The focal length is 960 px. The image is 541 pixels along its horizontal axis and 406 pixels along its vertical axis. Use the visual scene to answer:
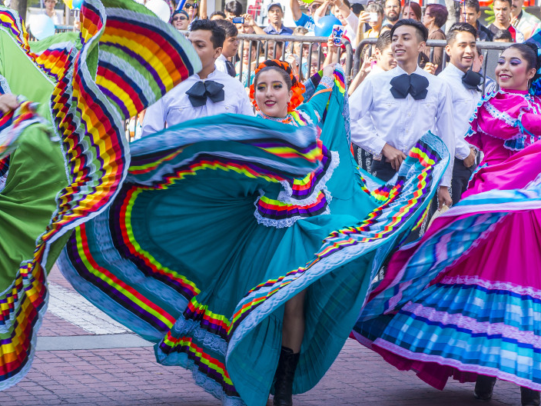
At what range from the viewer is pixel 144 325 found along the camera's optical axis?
4.50 metres

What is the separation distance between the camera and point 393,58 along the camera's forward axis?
23.4 ft

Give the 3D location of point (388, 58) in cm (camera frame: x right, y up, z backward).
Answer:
(89, 110, -733)

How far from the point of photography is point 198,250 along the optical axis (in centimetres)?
456

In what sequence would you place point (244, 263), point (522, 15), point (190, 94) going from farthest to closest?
point (522, 15)
point (190, 94)
point (244, 263)

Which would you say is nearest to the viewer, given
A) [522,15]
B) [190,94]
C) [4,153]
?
[4,153]

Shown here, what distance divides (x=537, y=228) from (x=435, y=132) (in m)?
2.23

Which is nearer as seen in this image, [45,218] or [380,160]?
[45,218]

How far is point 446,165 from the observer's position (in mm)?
4618

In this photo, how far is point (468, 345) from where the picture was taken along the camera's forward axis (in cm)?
448

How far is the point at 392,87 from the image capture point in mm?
6638

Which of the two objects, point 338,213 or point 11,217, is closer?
point 11,217

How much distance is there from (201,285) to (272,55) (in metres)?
5.60

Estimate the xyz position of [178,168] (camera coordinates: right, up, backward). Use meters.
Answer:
(-0.40, 0.15, -4.21)

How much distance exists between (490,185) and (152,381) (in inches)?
78.2

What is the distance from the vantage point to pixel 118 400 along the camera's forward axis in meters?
4.60

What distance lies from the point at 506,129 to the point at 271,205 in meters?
1.33

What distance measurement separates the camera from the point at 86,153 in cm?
389

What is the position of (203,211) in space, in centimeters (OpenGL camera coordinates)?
(-31, -4, -453)

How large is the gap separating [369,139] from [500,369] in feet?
8.31

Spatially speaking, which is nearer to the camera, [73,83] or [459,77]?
[73,83]

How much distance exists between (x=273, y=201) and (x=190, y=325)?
0.71 metres

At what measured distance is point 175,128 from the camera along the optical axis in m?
4.04
